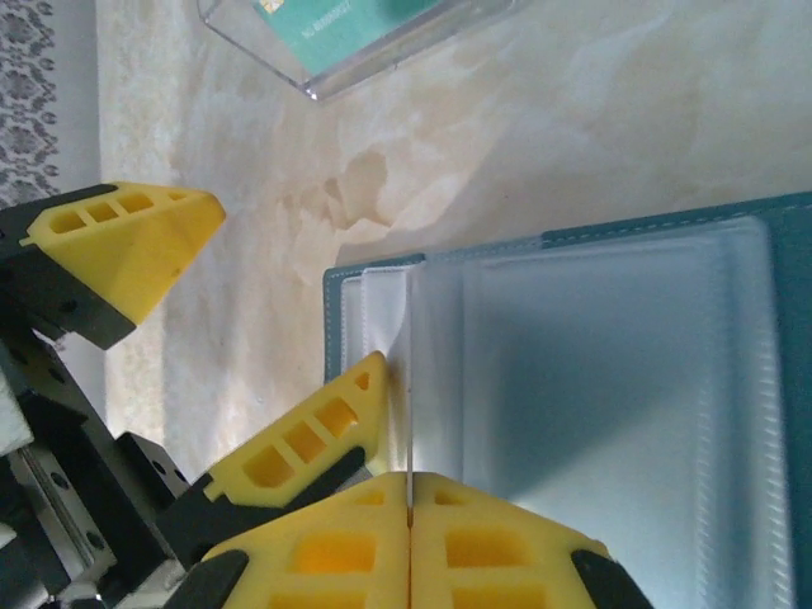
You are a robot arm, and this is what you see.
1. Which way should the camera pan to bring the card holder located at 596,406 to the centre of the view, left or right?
right
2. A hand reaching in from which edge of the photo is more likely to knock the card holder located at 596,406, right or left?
right
